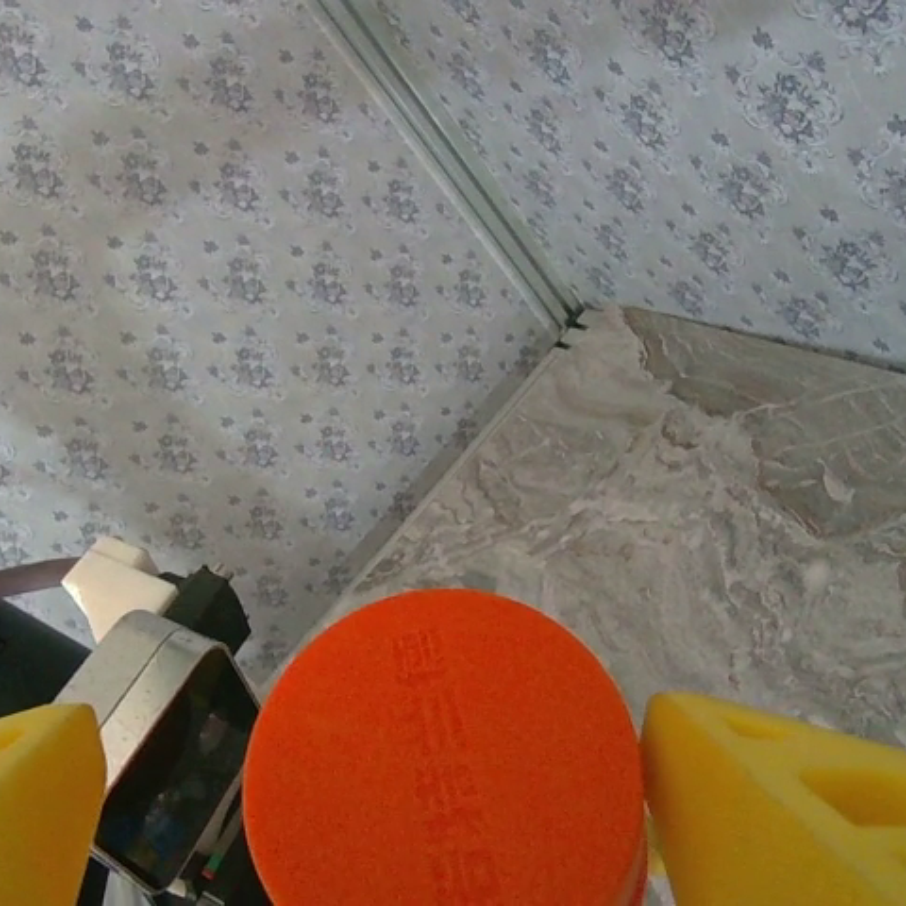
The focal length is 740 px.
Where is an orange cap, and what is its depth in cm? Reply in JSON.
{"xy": [442, 754], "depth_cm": 8.9}
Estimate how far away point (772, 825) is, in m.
0.065
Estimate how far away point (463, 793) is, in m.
0.085
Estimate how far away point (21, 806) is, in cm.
7.3
